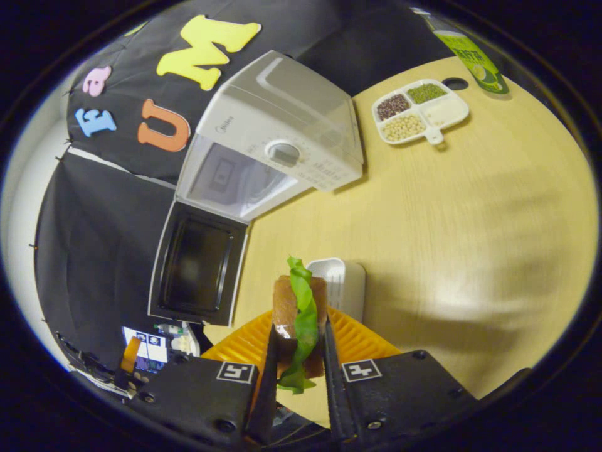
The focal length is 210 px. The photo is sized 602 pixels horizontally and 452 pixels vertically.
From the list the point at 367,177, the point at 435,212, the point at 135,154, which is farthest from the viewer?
the point at 135,154

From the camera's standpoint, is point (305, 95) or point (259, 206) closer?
point (305, 95)

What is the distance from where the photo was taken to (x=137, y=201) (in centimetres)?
89.7

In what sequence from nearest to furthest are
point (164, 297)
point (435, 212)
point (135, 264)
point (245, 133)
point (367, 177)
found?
point (435, 212), point (245, 133), point (367, 177), point (164, 297), point (135, 264)

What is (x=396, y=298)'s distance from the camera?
0.657ft

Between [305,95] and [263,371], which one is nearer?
[263,371]

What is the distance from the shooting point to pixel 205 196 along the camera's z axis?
1.572ft

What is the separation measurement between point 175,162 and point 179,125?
0.288 meters

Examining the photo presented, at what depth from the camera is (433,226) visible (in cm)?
19.8

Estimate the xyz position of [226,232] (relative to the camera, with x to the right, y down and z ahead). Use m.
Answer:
(-0.204, 0.020, 0.526)

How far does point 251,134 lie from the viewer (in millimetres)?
229

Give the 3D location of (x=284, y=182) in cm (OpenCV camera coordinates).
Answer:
(-3.5, -10.5, 42.6)

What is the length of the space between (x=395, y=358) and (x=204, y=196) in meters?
0.533

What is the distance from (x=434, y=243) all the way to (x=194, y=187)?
48.6cm

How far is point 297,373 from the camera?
8.5cm

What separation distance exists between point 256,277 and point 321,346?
15.02 inches

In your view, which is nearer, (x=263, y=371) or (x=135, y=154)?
(x=263, y=371)

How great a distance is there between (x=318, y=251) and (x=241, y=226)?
29.5 centimetres

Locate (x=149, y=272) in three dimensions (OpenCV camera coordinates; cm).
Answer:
(-97.3, 33.1, 99.8)

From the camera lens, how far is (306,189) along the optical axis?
428mm

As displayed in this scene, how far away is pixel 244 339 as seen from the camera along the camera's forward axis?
9.2cm

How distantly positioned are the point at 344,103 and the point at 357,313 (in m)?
0.418

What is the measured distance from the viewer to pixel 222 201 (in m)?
0.513
